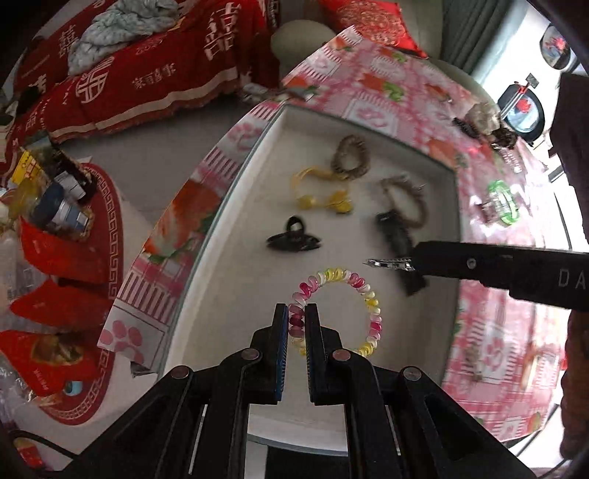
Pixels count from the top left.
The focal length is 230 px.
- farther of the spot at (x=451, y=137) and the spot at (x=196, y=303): The spot at (x=451, y=137).
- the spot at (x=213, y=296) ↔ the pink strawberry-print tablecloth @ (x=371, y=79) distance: 42.4 cm.
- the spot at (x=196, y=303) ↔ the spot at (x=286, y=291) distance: 7.2 cm.
